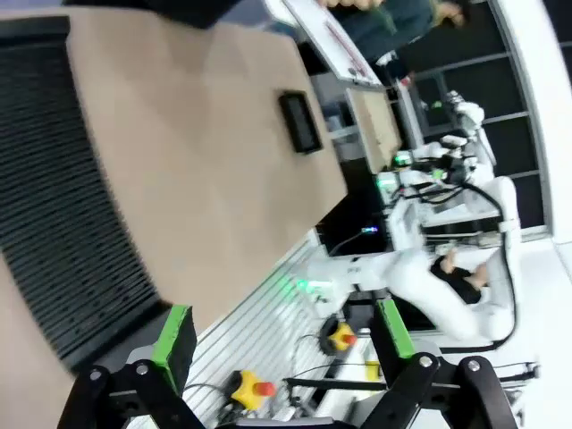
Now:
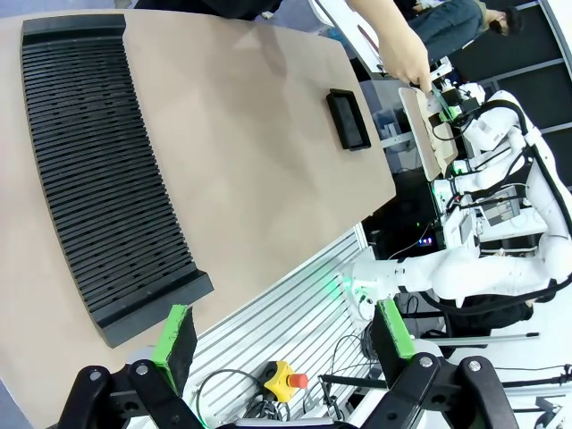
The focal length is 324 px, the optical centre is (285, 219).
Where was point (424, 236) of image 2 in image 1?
[368, 226]
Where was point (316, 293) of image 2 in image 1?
[273, 298]
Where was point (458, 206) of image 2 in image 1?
[402, 197]
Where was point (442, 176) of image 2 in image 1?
[387, 168]
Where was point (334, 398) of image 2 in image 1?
[298, 398]
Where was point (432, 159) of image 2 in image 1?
[376, 151]
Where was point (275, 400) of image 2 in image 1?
[244, 409]
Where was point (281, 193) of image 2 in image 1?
[238, 204]
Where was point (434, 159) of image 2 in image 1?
[378, 151]
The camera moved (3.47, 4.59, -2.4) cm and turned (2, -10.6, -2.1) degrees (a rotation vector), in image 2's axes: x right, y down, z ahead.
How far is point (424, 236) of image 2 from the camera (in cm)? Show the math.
Match in image 1: (368, 226)
Lens distortion: too large to triangulate
Depth ≈ 259.1 cm
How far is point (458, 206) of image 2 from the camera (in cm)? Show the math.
Match in image 1: (402, 197)
Lens distortion: too large to triangulate
Depth ≈ 211.6 cm
